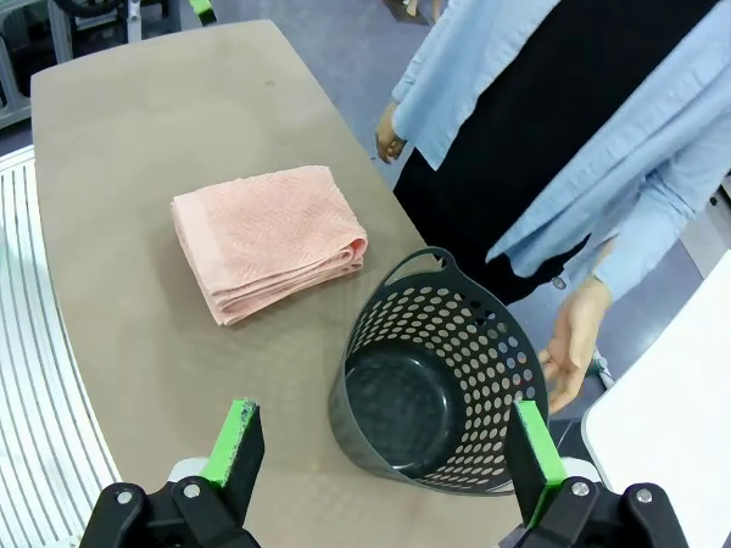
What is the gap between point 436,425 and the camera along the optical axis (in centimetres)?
61.5

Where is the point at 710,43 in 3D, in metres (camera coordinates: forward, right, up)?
(0.361, 0.418, 0.287)

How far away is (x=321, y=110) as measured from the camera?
2.775 feet

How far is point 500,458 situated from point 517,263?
1.133 ft

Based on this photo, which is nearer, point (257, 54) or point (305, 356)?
point (305, 356)

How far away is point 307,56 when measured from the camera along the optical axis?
7.381ft

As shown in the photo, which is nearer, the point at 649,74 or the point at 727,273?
the point at 649,74

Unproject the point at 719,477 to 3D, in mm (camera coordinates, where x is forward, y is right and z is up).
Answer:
(737, 866, -491)

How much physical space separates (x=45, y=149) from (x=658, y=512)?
2.969 ft

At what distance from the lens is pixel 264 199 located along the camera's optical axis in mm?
633

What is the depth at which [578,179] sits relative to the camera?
548mm

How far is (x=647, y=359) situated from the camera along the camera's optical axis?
825 mm

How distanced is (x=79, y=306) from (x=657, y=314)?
2.653 meters

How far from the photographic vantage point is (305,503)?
518 mm

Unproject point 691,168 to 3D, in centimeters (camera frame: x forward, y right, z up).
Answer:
(49.8, 46.7, 15.6)

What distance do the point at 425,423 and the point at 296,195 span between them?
38.9 cm

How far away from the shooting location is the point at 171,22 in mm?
1975

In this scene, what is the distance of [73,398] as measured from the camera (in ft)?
1.975

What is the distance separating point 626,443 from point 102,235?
1.004 m

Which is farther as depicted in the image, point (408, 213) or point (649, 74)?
point (408, 213)

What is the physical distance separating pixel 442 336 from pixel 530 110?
342 mm

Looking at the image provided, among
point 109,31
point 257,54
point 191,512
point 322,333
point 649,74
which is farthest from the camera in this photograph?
point 109,31

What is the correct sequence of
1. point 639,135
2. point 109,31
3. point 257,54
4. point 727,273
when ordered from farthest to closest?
1. point 109,31
2. point 727,273
3. point 257,54
4. point 639,135
